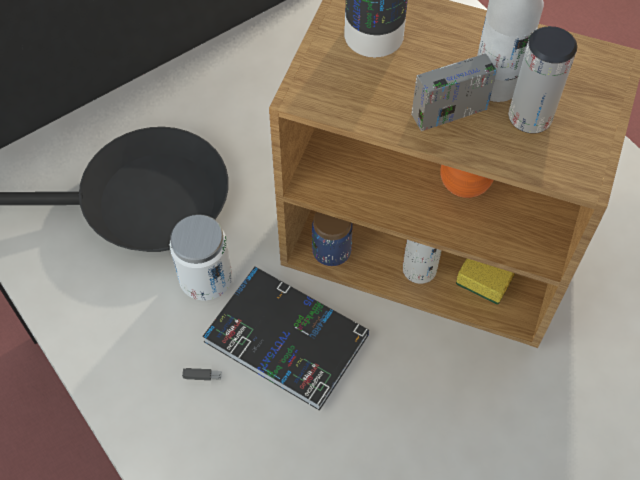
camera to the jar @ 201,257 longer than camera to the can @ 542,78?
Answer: Yes
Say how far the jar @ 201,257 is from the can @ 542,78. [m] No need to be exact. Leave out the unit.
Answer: 0.6
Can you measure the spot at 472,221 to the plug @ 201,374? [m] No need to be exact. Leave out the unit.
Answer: 0.5
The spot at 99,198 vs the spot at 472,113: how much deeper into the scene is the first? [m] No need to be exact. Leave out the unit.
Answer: 0.4
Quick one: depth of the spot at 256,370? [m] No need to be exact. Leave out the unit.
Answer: 1.4
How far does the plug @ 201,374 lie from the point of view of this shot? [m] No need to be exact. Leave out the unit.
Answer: 1.4
